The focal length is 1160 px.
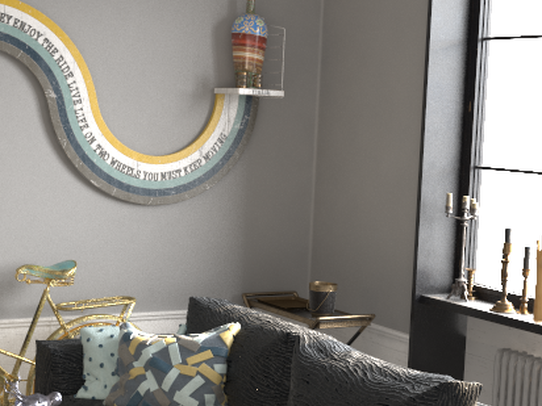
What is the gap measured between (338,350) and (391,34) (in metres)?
1.96

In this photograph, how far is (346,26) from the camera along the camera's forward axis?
590cm

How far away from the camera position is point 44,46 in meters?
5.34

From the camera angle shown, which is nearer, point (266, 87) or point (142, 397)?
point (142, 397)

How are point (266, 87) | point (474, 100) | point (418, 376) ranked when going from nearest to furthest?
1. point (418, 376)
2. point (474, 100)
3. point (266, 87)

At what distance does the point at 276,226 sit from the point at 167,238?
62 cm

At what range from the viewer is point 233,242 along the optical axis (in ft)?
19.5

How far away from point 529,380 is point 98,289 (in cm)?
207

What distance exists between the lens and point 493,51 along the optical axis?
547cm

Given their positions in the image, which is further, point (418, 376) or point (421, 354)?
point (421, 354)

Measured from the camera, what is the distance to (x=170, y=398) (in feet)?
14.7

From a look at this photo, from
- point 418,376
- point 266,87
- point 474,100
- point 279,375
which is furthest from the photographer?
point 266,87

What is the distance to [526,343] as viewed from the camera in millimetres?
5150

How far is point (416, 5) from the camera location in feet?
17.7

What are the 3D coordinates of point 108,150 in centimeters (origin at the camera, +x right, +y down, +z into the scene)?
(-77, -25, 554)

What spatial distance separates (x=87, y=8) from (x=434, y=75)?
1.64 meters

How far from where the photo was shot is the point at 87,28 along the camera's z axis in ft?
18.0

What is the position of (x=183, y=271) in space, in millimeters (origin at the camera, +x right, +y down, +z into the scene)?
(-436, 342, 5829)

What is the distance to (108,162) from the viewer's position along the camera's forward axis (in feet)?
18.2

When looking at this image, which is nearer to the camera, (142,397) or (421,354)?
(142,397)

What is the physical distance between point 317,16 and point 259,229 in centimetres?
115

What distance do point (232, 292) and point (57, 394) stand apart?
10.4 ft

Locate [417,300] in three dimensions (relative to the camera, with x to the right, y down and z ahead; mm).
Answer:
(677, 449, 5345)
